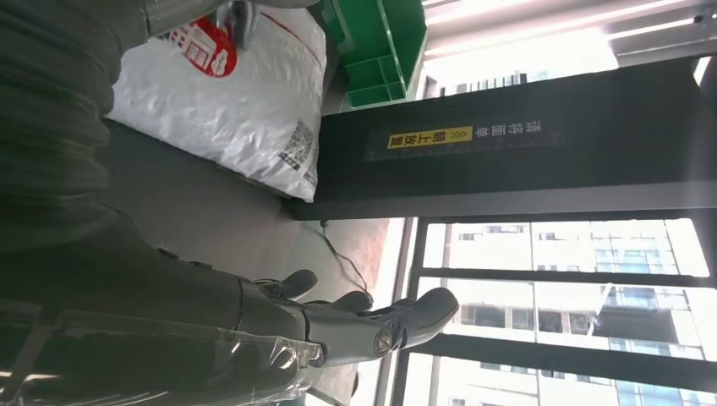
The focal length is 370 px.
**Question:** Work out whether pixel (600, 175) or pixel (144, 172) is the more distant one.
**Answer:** I'd go with pixel (600, 175).

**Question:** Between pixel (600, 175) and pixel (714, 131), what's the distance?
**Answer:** They're about 88 mm apart.

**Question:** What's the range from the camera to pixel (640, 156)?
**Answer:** Pixel (640, 156) sits about 288 mm away.

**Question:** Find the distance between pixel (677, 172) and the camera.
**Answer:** It's about 271 mm away.

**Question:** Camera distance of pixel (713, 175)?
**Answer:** About 261 mm from the camera.

